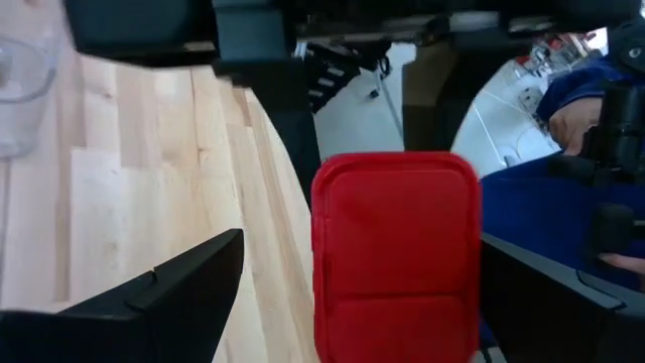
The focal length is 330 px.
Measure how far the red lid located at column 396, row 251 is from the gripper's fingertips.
Approximately 2.2 centimetres.
